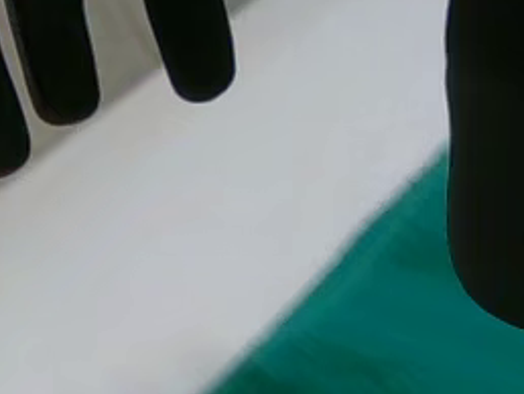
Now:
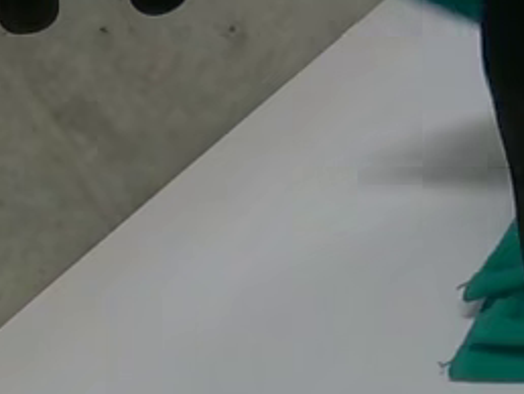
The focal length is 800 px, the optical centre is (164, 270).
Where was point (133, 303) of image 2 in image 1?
[188, 133]
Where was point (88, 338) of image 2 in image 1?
[139, 165]
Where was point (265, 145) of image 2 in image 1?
out of view
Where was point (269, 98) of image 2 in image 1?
out of view
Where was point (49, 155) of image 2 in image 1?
out of view
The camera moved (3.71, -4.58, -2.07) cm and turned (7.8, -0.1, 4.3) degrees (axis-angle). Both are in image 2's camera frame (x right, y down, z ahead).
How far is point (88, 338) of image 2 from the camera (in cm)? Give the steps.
Same point in image 1: (139, 165)
Lens distortion: small
With the camera's turn undone = (139, 165) rotated by (-7.8, 0.1, -4.3) degrees = (137, 277)
Parallax in y = 277 - 338 = -61 px
Pixels from centre = 277 - 270 = 7 px
Depth = (focal length · move down - pixels from centre · move ahead) / parallax = (800 · (-4.58) - 7 · (-2.07)) / (-61) = (-3664 - (-14.49)) / (-61) = -3649.51 / (-61) = 59.8 cm
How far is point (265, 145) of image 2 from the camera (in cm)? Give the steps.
Same point in image 1: out of view, so can't triangulate
Depth ≈ 70.1 cm
